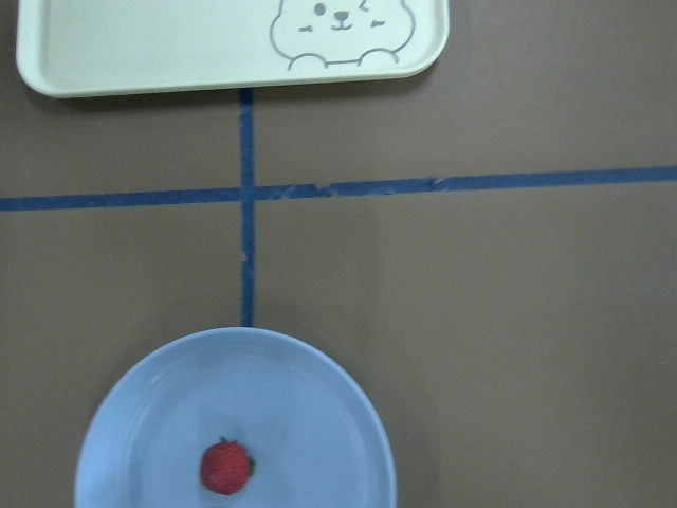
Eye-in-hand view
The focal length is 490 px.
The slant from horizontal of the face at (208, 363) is 31°.
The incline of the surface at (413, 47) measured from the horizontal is 2°.
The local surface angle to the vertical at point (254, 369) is 80°.
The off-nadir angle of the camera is 6°.
